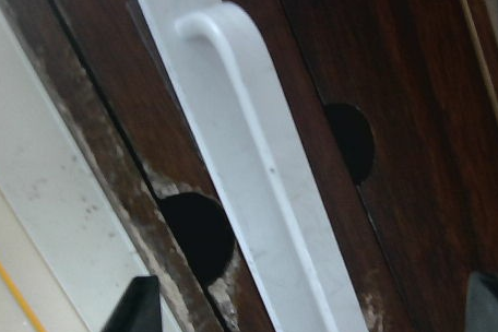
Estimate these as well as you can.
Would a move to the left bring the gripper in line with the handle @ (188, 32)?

yes

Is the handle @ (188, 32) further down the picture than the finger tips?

no

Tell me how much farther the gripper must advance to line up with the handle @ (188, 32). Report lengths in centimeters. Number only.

2.3

